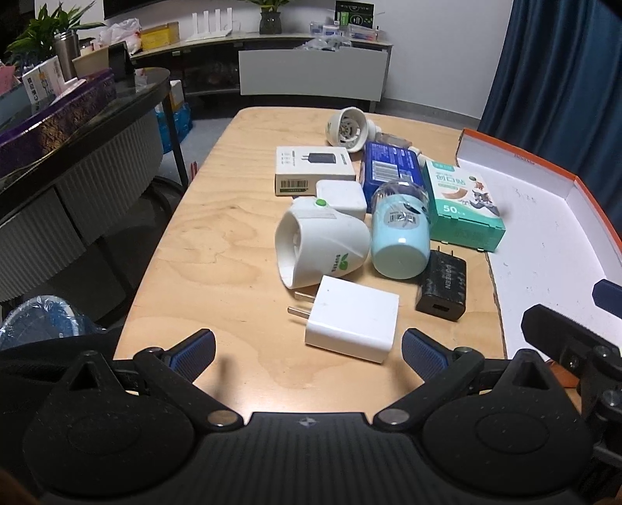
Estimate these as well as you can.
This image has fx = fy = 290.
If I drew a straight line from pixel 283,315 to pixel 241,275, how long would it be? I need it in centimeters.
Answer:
roughly 4.4 centimeters
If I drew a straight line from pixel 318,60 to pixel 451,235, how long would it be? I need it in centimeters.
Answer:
roughly 102.1 centimeters
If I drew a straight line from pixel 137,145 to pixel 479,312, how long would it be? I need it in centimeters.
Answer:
roughly 57.7 centimeters
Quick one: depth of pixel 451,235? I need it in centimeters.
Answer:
roughly 22.7 centimeters
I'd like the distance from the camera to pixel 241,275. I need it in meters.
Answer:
roughly 0.203 meters
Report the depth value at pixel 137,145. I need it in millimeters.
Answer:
roughly 439 millimeters
